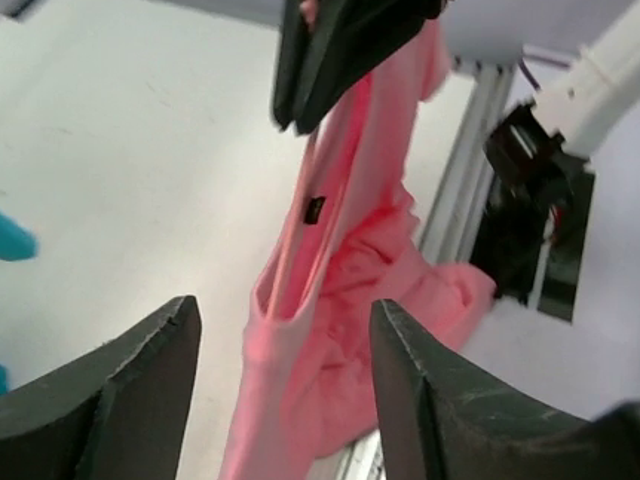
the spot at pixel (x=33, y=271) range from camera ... 62.3 cm
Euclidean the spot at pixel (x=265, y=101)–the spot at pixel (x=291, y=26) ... 56.1 cm
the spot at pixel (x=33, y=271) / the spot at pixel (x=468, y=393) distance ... 63.2 cm
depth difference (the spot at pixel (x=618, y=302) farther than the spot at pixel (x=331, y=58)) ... 39.6 cm
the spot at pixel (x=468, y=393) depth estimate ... 8.6 cm
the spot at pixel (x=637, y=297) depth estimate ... 61.5 cm
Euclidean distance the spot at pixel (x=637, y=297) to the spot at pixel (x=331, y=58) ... 53.2 cm
